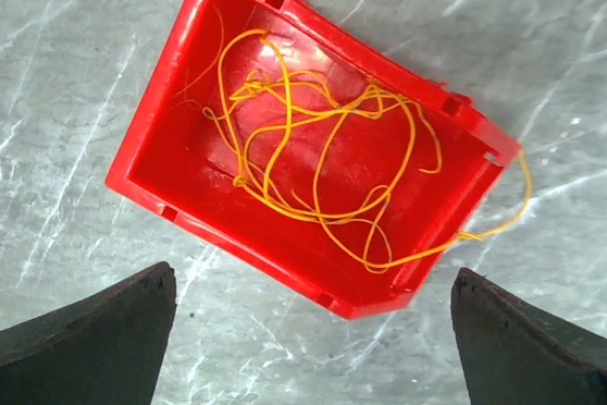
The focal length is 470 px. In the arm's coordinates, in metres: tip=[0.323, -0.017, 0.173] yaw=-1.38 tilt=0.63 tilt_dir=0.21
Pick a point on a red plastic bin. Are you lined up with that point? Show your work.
Red plastic bin: pixel (175, 166)
Where the gripper would land if it went straight down: (327, 182)
Gap right in the image ≈ -0.084 m
Gap up in the image ≈ 0.014 m
Image right, in the arm's axes = (cos(yaw), sin(yaw)) = (cos(-1.38), sin(-1.38)) = (0.190, -0.982)
Image up, in the arm's axes = (-sin(yaw), cos(yaw)) = (0.982, 0.190)
Move = gap right · image right + gap up · image up = -0.084 · (0.190, -0.982) + 0.014 · (0.982, 0.190) = (-0.002, 0.085) m
Target = tip + move = (0.323, -0.017) + (-0.002, 0.085) = (0.321, 0.068) m
Length of the move = √((-0.002)² + 0.085²) = 0.085 m
Lined up (within 0.02 m)? 0.085 ≥ 0.02, so no
